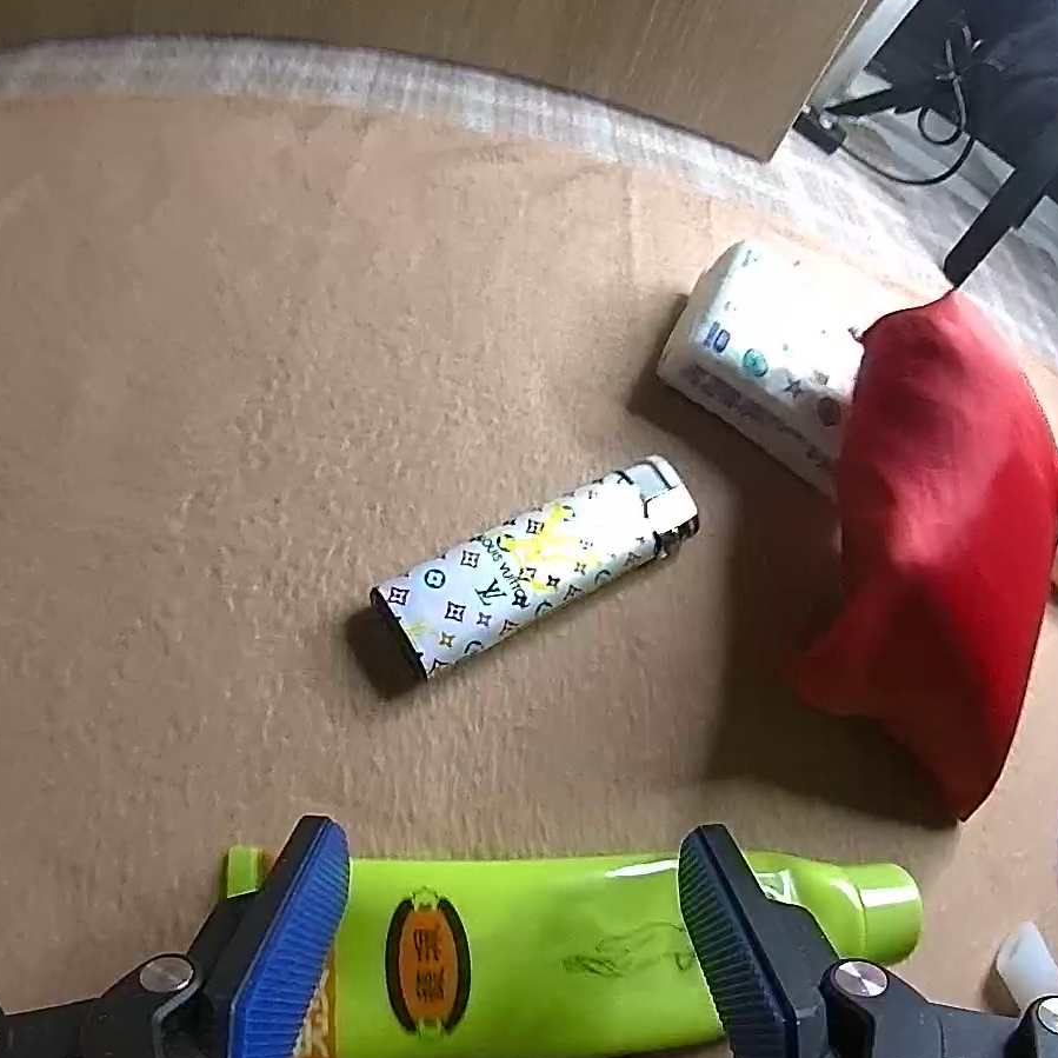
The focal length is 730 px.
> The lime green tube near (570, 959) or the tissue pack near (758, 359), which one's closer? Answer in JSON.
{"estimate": "lime green tube"}
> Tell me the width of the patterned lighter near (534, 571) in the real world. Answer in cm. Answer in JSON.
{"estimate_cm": 2.6}
